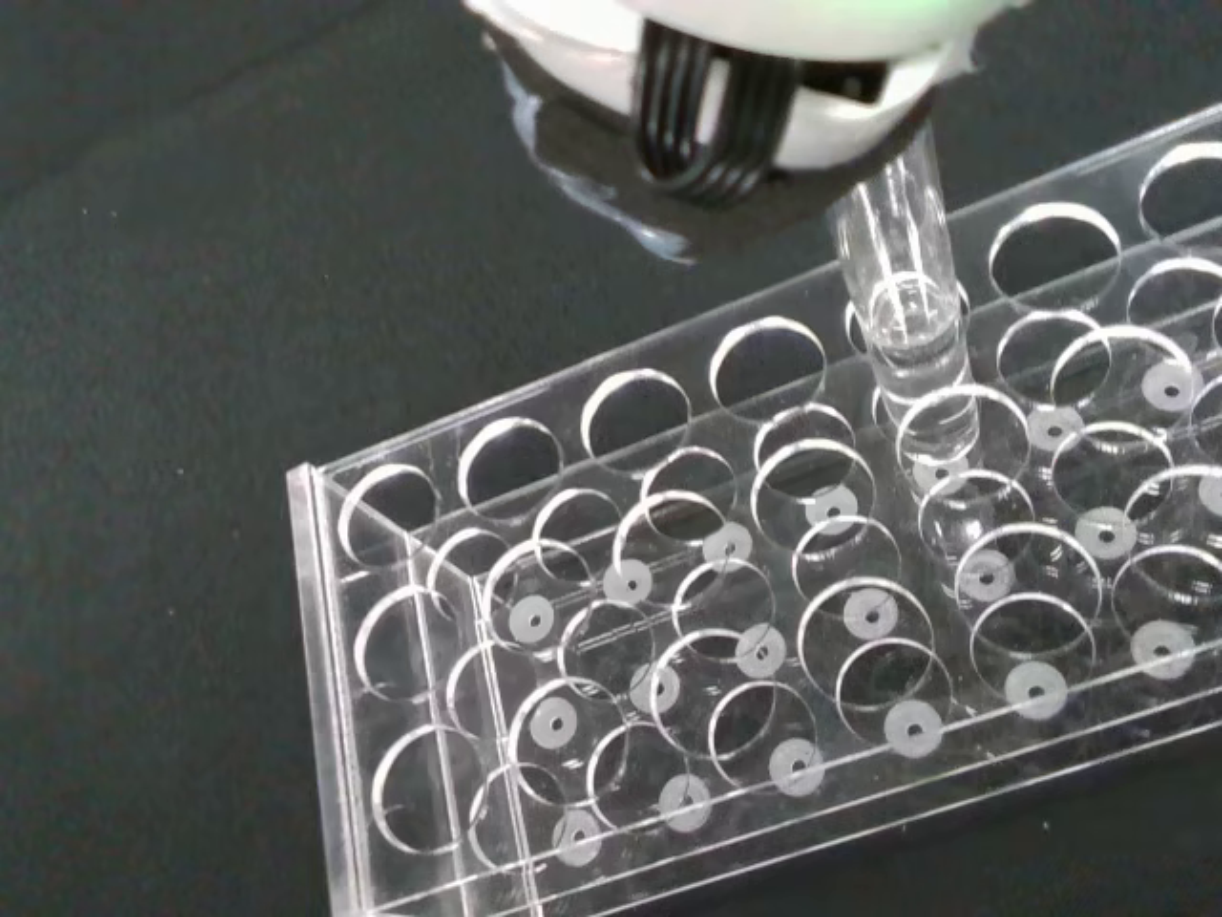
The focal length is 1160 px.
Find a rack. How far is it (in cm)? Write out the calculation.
Position in the image: (764, 631)
Edges: (714, 311), (880, 828)
Span in the image = sqrt((880 - 714)^2 + (828 - 311)^2) = 543 px
Physical span ≈ 10.4 cm
Distance from the camera = focal length * physical span / span in the image = 1160 * 10.4 / 543 = 22.2 cm
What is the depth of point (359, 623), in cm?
21.4
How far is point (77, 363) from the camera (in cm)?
34.4
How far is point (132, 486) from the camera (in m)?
0.318
